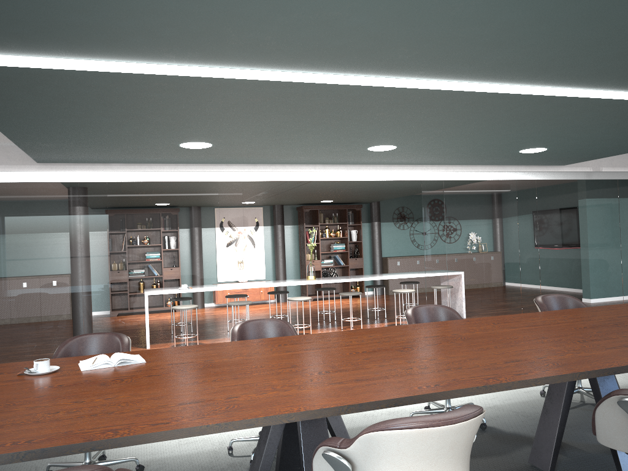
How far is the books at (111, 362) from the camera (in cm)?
260.1
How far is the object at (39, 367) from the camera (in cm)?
246.5
